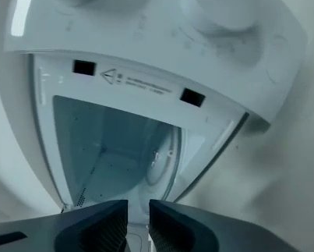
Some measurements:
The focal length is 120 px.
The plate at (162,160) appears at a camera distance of 24.4 centimeters.
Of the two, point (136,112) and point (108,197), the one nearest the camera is point (136,112).
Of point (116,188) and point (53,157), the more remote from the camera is point (116,188).
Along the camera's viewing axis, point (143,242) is 20.5 centimeters out.
